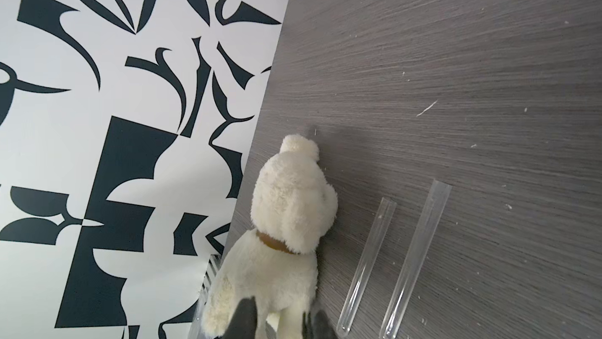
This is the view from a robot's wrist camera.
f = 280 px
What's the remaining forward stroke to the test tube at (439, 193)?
about 15.6 centimeters
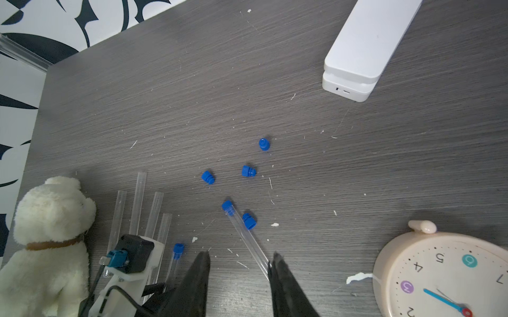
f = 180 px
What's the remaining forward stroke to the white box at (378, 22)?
about 20.1 centimeters
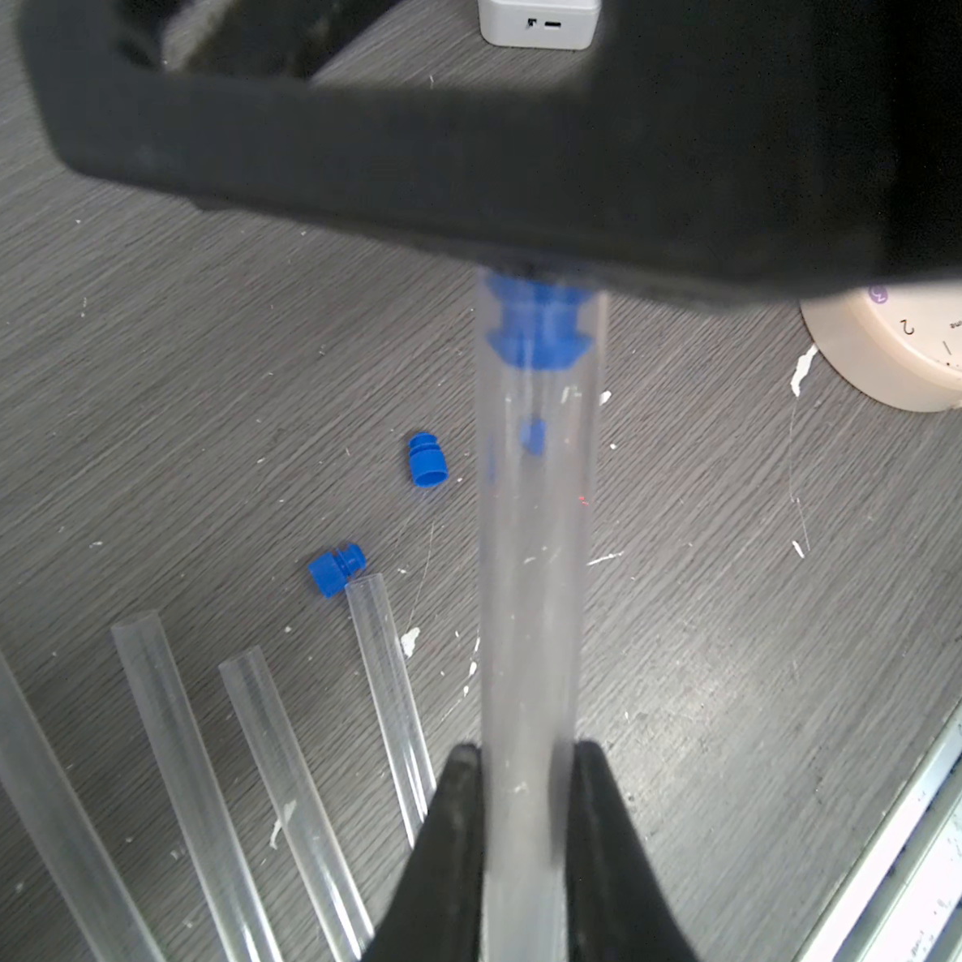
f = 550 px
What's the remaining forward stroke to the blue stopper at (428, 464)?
about 15.4 centimeters
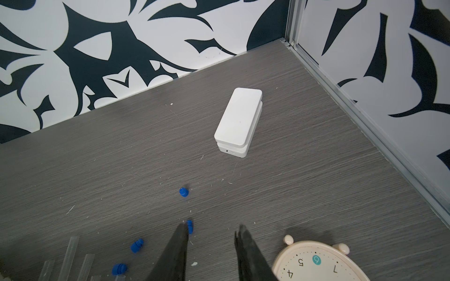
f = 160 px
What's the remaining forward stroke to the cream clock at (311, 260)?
about 6.4 centimeters
